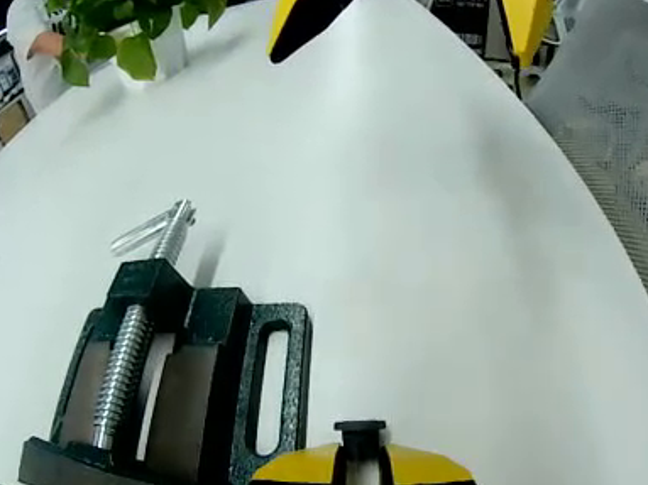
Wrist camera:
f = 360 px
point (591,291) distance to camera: 147 mm.
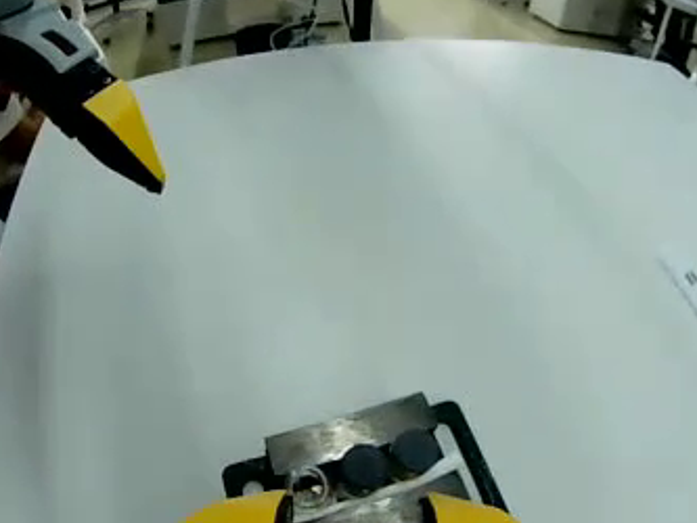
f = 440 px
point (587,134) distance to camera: 465 mm.
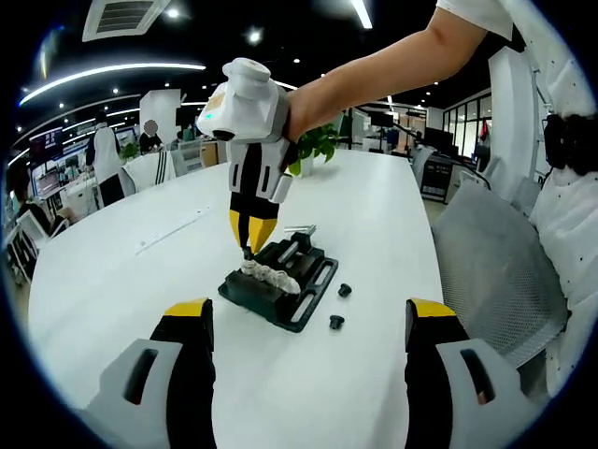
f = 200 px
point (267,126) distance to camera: 165 mm.
